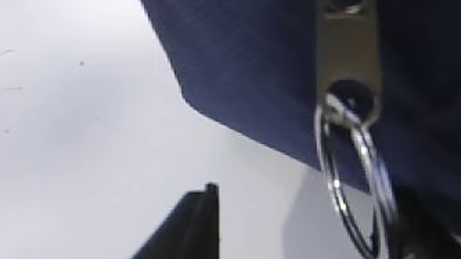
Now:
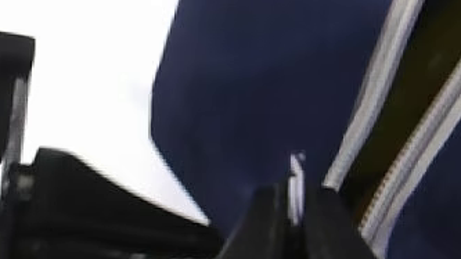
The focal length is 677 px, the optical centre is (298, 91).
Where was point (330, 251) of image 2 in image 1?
on the gripper
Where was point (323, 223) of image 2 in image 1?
on the gripper
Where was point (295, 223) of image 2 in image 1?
on the gripper
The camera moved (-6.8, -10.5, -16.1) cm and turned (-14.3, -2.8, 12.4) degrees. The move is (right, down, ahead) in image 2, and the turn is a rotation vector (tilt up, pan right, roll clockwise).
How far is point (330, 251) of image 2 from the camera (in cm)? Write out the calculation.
Same point in image 1: it moves with the camera, so can't triangulate
Depth by eye ≈ 9.3 cm
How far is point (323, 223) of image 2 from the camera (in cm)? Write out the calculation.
Same point in image 1: it moves with the camera, so can't triangulate
Depth by eye ≈ 10.1 cm
